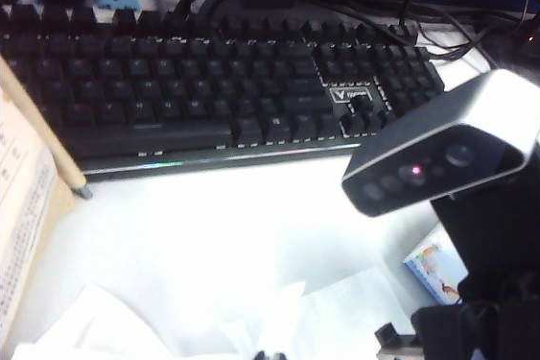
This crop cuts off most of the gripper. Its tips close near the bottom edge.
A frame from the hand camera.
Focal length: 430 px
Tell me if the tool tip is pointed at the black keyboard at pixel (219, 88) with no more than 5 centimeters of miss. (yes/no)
no
